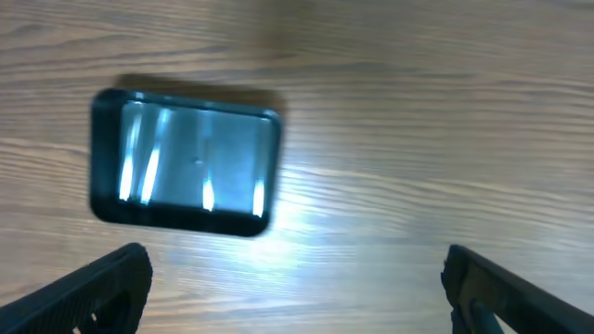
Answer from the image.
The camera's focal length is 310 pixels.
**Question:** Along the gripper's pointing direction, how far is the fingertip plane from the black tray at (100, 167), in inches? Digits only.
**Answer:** 7.7

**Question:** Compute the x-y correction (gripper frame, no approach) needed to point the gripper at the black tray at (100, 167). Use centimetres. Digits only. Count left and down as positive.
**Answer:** (20.4, 7.0)

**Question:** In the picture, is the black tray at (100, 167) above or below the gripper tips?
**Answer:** above

